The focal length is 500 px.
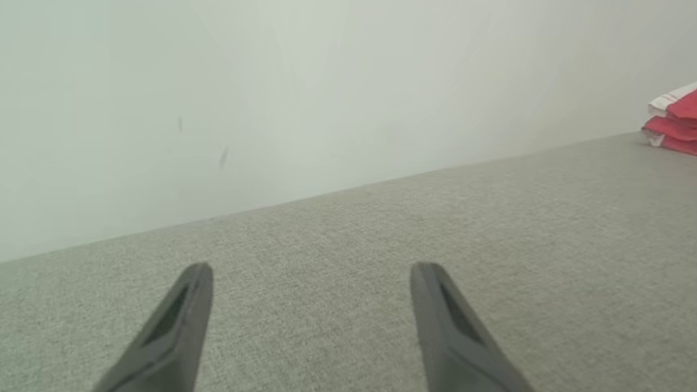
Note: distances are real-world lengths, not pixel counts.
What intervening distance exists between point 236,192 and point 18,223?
0.631 feet

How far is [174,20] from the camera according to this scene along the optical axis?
416 mm

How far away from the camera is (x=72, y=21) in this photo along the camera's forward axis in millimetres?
375

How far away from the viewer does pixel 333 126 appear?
522 millimetres

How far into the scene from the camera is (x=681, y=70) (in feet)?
2.75

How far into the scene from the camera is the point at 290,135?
498mm

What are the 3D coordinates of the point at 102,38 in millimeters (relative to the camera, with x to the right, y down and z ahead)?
(-195, -126, 388)

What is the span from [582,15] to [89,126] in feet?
2.01

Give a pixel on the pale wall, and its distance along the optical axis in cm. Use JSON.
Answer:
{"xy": [61, 78], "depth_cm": 37.7}

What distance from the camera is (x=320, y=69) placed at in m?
0.50

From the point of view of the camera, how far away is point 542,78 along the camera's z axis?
0.67m

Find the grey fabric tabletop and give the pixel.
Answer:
(671, 333)

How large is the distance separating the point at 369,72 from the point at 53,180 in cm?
32.2

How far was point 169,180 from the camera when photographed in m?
0.44

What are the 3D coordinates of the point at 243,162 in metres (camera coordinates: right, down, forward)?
(-0.101, -0.033, 0.476)

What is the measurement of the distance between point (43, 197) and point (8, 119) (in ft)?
0.21

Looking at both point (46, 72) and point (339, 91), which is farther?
point (339, 91)

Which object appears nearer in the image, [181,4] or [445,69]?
[181,4]

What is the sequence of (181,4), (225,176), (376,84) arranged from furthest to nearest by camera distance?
1. (376,84)
2. (225,176)
3. (181,4)
